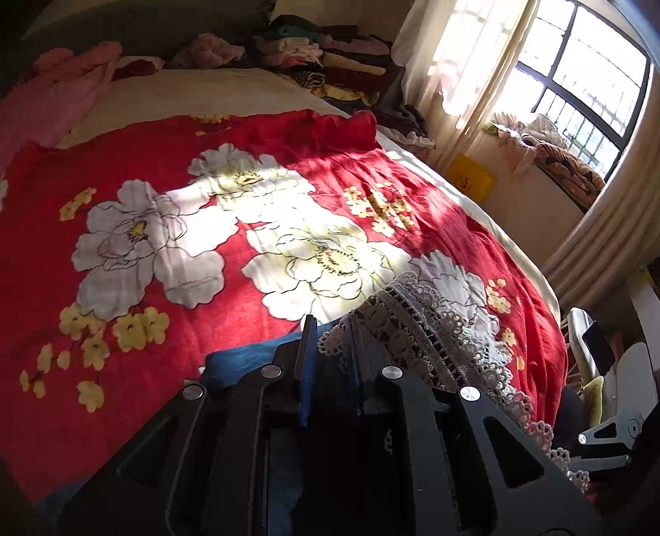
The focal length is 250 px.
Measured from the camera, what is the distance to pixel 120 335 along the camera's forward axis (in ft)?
0.40

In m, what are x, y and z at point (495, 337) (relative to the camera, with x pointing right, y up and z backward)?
(0.187, -0.084, -0.233)

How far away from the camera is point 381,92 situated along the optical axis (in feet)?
5.02

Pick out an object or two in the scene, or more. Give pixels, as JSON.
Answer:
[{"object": "lace hem", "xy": [433, 330]}]

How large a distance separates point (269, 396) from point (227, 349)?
0.09 m

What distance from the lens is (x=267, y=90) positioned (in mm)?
761

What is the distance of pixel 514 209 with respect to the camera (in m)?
1.26

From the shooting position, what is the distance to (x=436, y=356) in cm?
10.1

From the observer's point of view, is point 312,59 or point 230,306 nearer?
point 230,306

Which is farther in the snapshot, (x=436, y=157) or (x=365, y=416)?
(x=436, y=157)

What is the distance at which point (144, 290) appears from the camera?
0.15 m

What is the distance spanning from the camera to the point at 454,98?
1288 mm

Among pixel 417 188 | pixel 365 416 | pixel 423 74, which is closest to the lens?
pixel 365 416

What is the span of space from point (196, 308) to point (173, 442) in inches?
4.97

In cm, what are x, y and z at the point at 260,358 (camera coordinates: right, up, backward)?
(-4.1, -5.7, -14.0)

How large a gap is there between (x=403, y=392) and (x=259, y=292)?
0.458ft

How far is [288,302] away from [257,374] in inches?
4.42

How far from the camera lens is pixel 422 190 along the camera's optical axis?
0.40 metres
